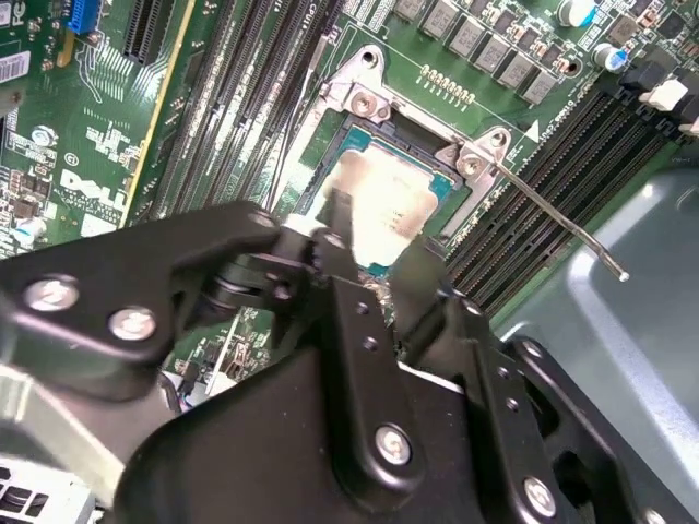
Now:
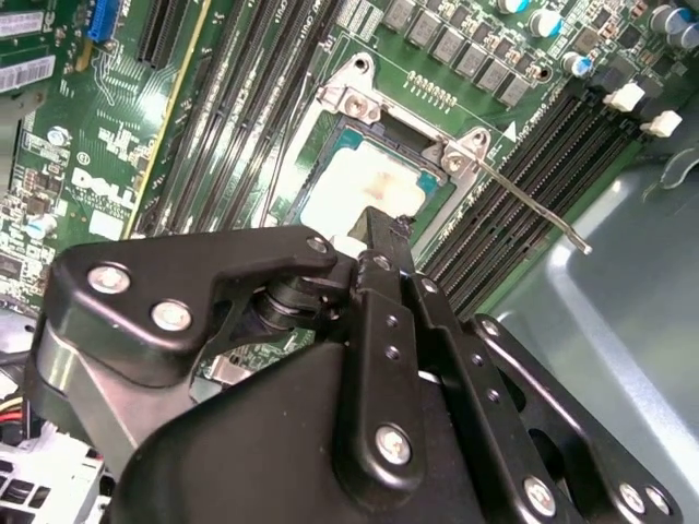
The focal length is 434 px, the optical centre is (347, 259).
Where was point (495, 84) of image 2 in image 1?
[518, 80]
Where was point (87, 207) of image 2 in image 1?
[78, 211]
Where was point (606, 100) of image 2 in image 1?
[643, 99]
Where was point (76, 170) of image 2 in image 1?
[65, 172]
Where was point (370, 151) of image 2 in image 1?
[379, 152]
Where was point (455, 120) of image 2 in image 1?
[473, 119]
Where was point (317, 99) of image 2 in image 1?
[321, 97]
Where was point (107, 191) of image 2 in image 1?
[98, 194]
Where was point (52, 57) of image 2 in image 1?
[27, 53]
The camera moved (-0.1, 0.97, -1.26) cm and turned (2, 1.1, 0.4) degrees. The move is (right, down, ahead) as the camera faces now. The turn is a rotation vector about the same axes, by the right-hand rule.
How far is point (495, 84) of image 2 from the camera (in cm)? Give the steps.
Match in image 1: (518, 80)
Lens distortion: small
With the camera's turn undone = (518, 80) rotated by (-2, -1.1, -0.4) degrees = (505, 98)
Shift in y = 98 - 84 = 14 px
Pixels from centre = 98 - 259 = -161 px
Depth = (focal length · move down - pixels from centre · move ahead) / shift = (434 · 0.97 - (-161) · (-1.26)) / 14 = (420.98 - 202.86) / 14 = 218.12 / 14 = 15.6 cm
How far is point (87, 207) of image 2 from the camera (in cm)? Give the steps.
Match in image 1: (78, 211)
Lens distortion: small
With the camera's turn undone = (78, 211) rotated by (-2, -1.1, -0.4) degrees = (67, 228)
Shift in y = 228 - 207 = 21 px
Pixels from centre = 228 - 259 = -31 px
Depth = (focal length · move down - pixels from centre · move ahead) / shift = (434 · 0.97 - (-31) · (-1.26)) / 21 = (420.98 - 39.06) / 21 = 381.92 / 21 = 18.2 cm
